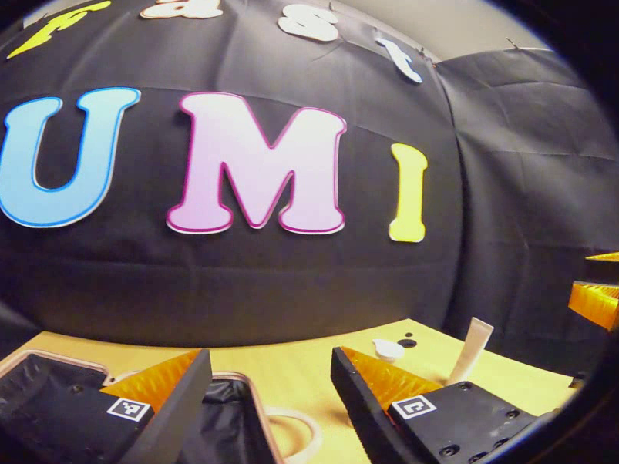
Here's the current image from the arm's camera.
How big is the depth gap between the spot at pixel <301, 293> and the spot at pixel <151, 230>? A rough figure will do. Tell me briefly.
About 152 mm.
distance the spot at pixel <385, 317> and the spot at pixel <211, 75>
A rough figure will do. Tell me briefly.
About 800 mm, straight-line.
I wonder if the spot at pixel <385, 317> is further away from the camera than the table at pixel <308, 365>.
yes
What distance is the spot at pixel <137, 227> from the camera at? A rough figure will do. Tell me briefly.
343 mm.
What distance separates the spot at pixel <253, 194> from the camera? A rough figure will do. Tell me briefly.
About 431 mm.
